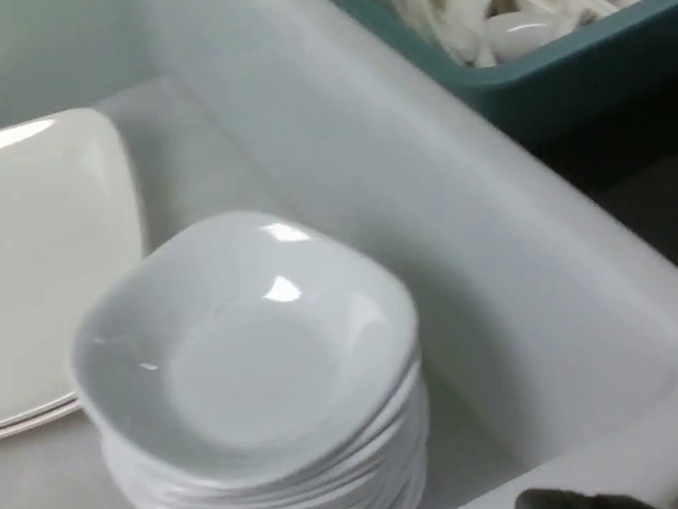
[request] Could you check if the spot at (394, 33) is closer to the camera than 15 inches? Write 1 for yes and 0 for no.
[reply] 0
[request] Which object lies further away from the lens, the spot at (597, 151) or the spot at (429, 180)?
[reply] spot at (597, 151)
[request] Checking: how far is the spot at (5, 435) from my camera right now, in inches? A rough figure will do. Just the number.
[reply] 18
